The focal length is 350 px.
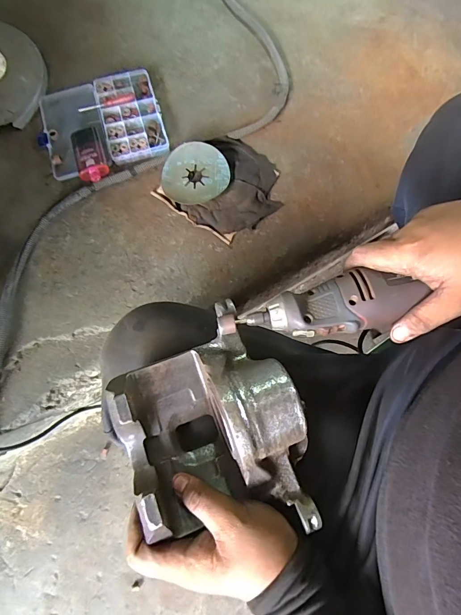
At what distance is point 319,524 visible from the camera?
0.804ft

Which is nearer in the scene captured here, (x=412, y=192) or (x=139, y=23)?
(x=412, y=192)

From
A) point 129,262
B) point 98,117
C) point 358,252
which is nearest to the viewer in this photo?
point 358,252

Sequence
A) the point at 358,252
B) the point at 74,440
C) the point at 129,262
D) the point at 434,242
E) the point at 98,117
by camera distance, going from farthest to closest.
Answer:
the point at 74,440 > the point at 98,117 > the point at 129,262 > the point at 358,252 > the point at 434,242

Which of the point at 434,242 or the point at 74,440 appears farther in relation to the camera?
the point at 74,440

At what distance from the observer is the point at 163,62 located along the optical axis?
0.667m

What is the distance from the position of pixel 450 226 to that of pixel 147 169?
49.1 centimetres

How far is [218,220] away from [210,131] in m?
0.185

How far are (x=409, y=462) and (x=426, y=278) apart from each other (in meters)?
0.122

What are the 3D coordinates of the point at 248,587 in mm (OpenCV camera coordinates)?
(11, 181, 229)

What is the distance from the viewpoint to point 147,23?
0.691m

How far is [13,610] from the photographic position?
608 mm

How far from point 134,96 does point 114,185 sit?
0.168 m

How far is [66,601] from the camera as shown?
2.007 ft

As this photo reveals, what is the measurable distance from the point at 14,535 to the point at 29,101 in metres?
0.774

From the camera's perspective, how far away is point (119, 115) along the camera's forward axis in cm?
61.3

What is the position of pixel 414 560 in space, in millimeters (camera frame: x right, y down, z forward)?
(97, 133, 187)

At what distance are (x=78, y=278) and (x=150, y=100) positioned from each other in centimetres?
33.8

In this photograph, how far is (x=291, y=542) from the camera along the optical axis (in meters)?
0.240

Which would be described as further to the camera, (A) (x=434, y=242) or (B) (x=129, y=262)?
(B) (x=129, y=262)

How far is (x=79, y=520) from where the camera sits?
0.645 metres

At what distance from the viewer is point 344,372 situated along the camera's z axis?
1.114 feet

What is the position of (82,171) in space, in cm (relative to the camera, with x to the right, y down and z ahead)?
(-23.5, -21.5, 56.1)
